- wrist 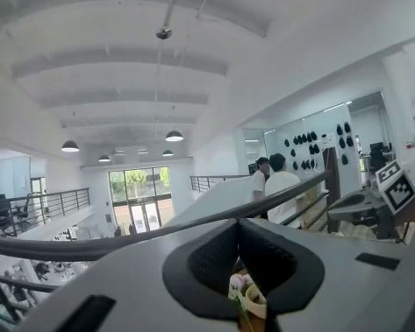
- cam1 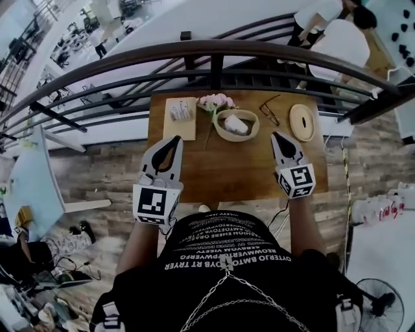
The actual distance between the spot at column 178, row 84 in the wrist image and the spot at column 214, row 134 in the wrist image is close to 1.85 meters.
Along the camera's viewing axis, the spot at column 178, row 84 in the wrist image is 3.47 meters out.
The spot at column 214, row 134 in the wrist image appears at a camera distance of 4.14 meters.
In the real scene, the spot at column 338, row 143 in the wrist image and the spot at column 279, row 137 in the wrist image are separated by 1.87 meters, point to point.
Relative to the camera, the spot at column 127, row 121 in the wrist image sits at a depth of 4.60 meters.
